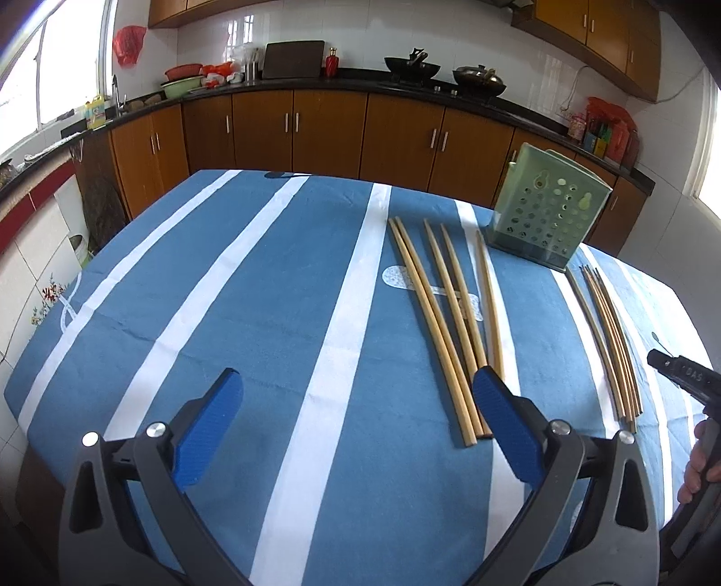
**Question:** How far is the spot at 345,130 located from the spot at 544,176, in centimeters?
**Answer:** 121.2 centimeters

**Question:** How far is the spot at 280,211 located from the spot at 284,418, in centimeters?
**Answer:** 25.2 centimeters

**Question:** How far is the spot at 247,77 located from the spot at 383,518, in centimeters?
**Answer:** 217.3 centimeters

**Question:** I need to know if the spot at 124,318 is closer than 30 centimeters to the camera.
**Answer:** Yes

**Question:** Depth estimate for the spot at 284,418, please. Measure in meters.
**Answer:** 0.153 meters

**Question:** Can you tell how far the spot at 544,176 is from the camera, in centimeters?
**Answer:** 23.6 centimeters

